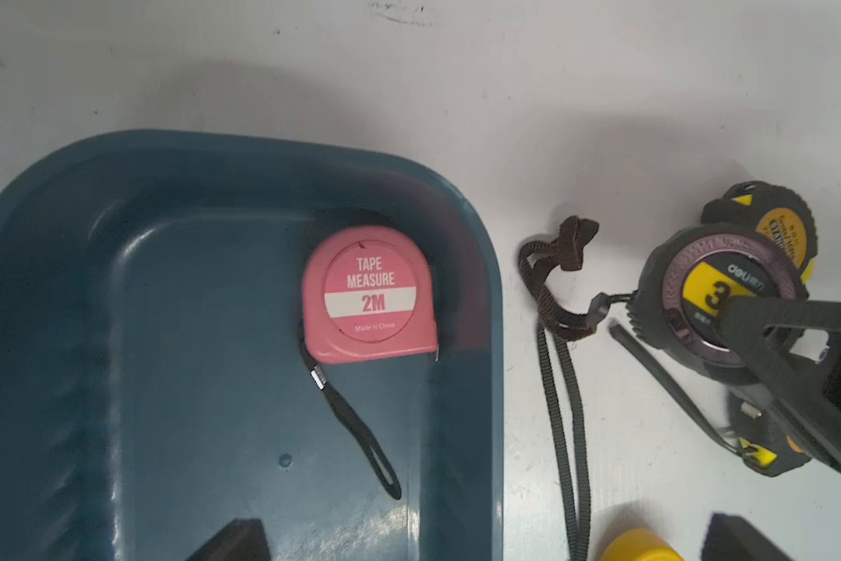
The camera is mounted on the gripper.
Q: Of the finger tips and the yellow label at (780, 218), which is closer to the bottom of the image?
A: The finger tips
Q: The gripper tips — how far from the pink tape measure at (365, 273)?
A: About 13.1 cm
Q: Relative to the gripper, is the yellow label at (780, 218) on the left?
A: No
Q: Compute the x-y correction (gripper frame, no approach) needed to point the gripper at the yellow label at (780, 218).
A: Right 20.8 cm and down 2.3 cm
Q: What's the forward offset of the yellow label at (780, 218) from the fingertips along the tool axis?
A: About 21.5 cm
